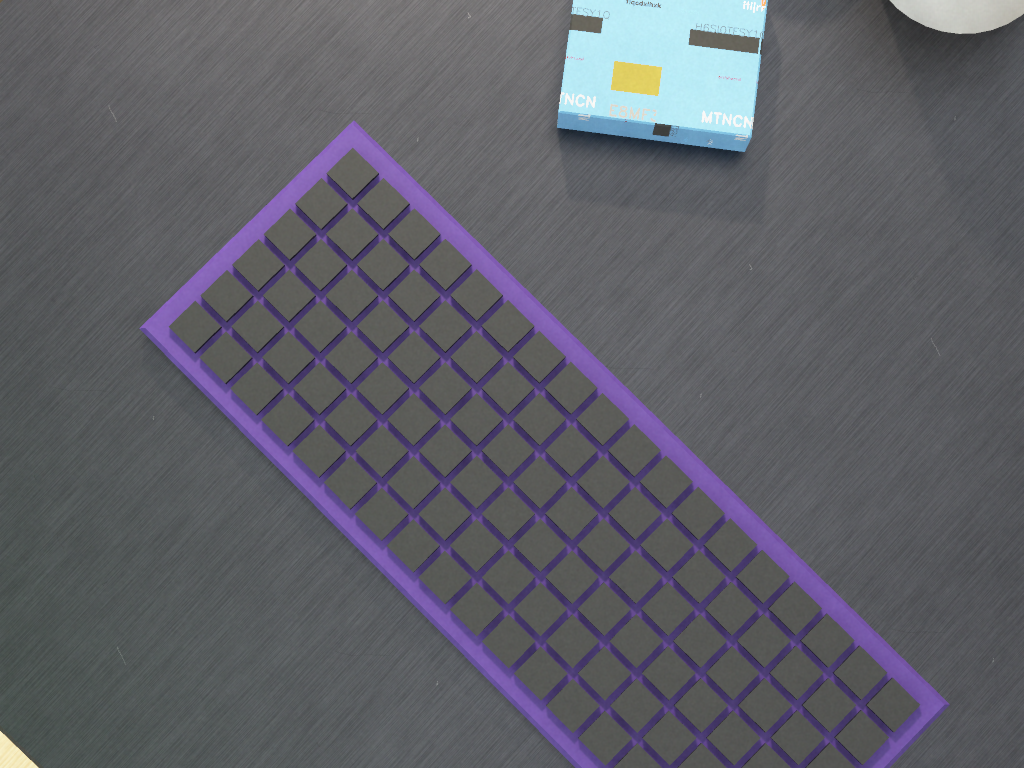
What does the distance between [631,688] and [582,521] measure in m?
0.07

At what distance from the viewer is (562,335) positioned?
0.89 meters

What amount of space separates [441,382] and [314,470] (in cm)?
6.6

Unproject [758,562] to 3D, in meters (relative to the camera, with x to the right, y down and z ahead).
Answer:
(0.104, 0.075, 0.873)

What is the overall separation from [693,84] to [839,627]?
0.787 feet

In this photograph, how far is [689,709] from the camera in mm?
865

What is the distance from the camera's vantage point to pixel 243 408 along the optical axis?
88.4 cm

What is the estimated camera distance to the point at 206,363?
884 millimetres

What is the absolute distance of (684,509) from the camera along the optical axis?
0.88 m

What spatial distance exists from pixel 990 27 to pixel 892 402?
0.17 metres

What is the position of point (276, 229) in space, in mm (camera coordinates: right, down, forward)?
(-102, -67, 891)

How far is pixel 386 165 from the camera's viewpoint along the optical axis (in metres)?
0.90

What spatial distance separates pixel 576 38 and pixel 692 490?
0.20 m

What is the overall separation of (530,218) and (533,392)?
80 millimetres

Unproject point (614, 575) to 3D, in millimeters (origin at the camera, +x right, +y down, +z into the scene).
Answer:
(43, 81, 872)

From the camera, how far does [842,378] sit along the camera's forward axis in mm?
900

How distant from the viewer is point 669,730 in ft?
2.83

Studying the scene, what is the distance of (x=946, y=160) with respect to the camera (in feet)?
2.99
